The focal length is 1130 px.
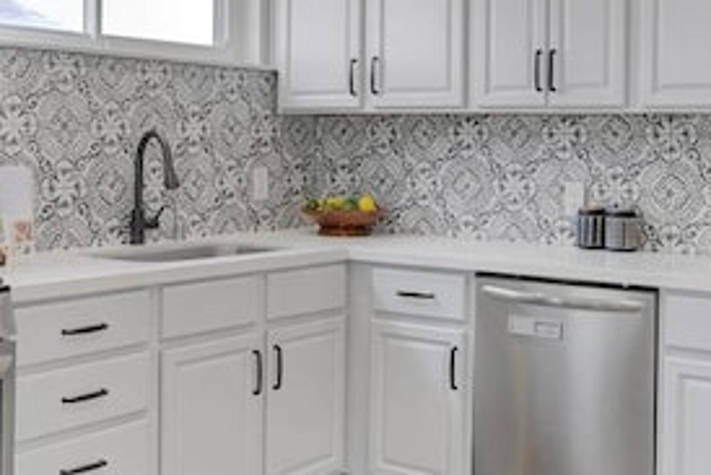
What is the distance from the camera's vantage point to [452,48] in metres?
3.88

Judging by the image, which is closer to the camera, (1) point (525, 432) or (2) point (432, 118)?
(1) point (525, 432)

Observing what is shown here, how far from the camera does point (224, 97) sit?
13.7 ft

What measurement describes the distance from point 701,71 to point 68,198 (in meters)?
2.00

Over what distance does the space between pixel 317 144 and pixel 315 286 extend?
1.07 m

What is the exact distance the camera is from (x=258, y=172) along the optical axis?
14.2 ft

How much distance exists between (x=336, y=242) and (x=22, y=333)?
1.41 meters

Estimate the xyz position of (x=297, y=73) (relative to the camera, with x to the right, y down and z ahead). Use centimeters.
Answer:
(-22, -63, 429)

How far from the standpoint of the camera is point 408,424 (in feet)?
12.3

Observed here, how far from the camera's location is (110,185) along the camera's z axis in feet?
12.3

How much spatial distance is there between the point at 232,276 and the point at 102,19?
1.05 meters

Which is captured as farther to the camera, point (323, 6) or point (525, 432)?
point (323, 6)

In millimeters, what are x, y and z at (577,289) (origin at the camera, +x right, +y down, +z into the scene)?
(653, 150, 3347)

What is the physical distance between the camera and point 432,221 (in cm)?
435

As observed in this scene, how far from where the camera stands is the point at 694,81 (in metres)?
3.37

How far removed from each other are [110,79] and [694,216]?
1997mm

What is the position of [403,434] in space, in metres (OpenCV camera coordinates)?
(0.16, 0.64, 3.75)

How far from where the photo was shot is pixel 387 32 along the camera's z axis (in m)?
4.04

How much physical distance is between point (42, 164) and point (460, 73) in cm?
143

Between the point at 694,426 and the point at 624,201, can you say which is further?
the point at 624,201

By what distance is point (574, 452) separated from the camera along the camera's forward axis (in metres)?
3.39
